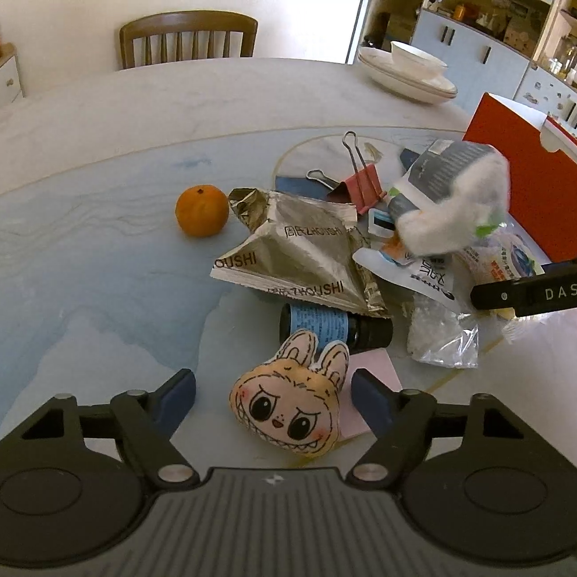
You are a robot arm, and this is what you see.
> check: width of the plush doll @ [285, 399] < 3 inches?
yes
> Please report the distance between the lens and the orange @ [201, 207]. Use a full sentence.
Along the camera's viewing axis, the orange @ [201, 207] is 7.9 inches out.
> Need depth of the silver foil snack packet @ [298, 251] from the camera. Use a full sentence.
The estimated depth of the silver foil snack packet @ [298, 251] from the camera is 6.8 inches.
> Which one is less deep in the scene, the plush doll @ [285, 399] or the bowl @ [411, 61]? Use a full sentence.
Out of the plush doll @ [285, 399] and the bowl @ [411, 61], closest to the camera is the plush doll.
